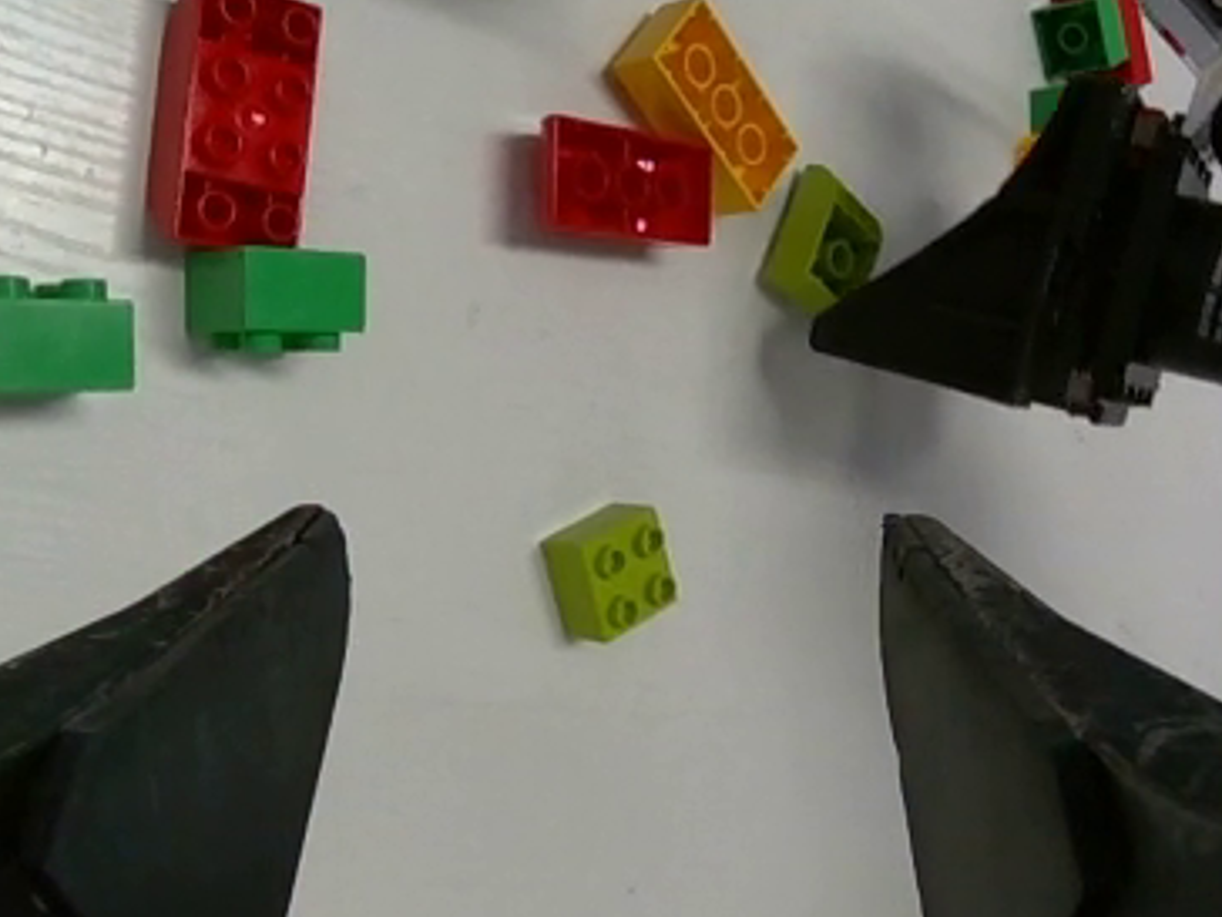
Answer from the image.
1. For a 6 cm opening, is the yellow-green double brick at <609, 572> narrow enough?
Yes
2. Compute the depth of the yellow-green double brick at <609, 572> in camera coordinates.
The yellow-green double brick at <609, 572> sits about 38.7 cm away.
